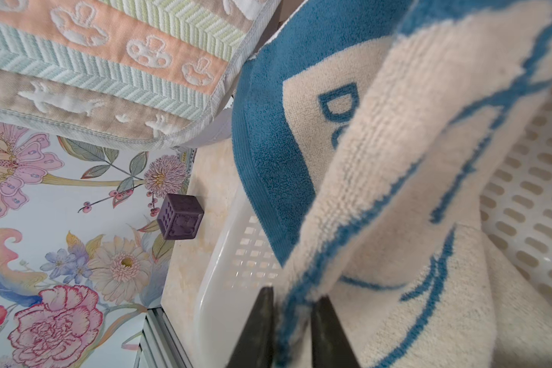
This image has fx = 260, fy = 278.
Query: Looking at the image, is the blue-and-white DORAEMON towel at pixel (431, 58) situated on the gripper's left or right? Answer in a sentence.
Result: Pretty sure it's right.
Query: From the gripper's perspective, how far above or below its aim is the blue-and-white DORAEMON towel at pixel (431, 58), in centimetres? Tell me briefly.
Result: Roughly 8 centimeters up.
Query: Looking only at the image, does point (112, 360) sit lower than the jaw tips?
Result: Yes.
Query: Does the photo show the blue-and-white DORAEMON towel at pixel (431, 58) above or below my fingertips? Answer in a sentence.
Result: In the photo, the blue-and-white DORAEMON towel at pixel (431, 58) is above the fingertips.
